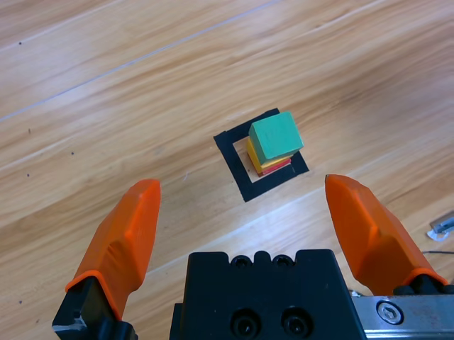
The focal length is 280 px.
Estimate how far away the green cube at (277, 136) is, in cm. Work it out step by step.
Actual size ≈ 5.1 cm
Edges: (254, 146), (297, 129)
Size in pixels = √((297 − 254)² + (146 − 129)²) = 46 px
Depth = focal length × actual size / size in pixels = 280 × 5.1 / 46 = 31.0 cm
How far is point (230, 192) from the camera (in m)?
0.389
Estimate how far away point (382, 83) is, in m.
0.415
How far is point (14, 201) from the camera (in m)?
0.380
